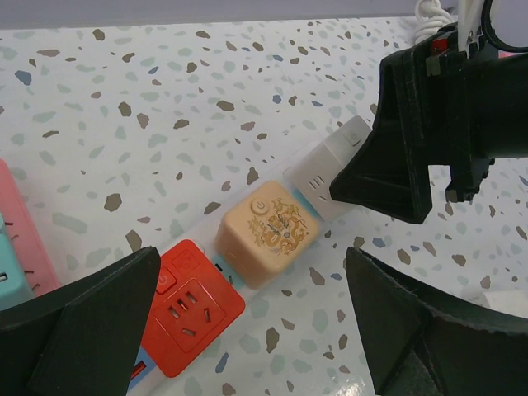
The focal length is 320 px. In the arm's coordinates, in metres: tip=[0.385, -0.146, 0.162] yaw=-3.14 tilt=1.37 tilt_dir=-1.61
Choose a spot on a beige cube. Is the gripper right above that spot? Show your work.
Beige cube: at (262, 234)
Where the gripper would land: (231, 287)
Gap right in the picture ≈ 0.020 m
Gap up in the picture ≈ 0.039 m
Picture right, in the arm's axes = (cos(yaw), sin(yaw)) = (cos(-3.14), sin(-3.14)) = (-1.000, -0.002)
Picture up, in the arm's axes = (-sin(yaw), cos(yaw)) = (0.002, -1.000)
Move = gap right · picture right + gap up · picture up = 0.020 · (-1.000, -0.002) + 0.039 · (0.002, -1.000) = (-0.020, -0.039) m
New position = tip + move = (0.385, -0.146) + (-0.020, -0.039) = (0.365, -0.185) m
Distance to move = √((-0.020)² + (-0.039)²) = 0.044 m
Lined up (within 0.02 m)? 0.044 ≥ 0.02, so no
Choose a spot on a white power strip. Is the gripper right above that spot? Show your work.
White power strip: at (312, 175)
Where the gripper would land: (231, 287)
Gap right in the picture ≈ 0.062 m
Gap up in the picture ≈ 0.097 m
Picture right, in the arm's axes = (cos(yaw), sin(yaw)) = (cos(-3.14), sin(-3.14)) = (-1.000, -0.002)
Picture up, in the arm's axes = (-sin(yaw), cos(yaw)) = (0.002, -1.000)
Move = gap right · picture right + gap up · picture up = 0.062 · (-1.000, -0.002) + 0.097 · (0.002, -1.000) = (-0.062, -0.097) m
New position = tip + move = (0.385, -0.146) + (-0.062, -0.097) = (0.323, -0.243) m
Distance to move = √((-0.062)² + (-0.097)²) = 0.115 m
Lined up (within 0.02 m)? 0.115 ≥ 0.02, so no
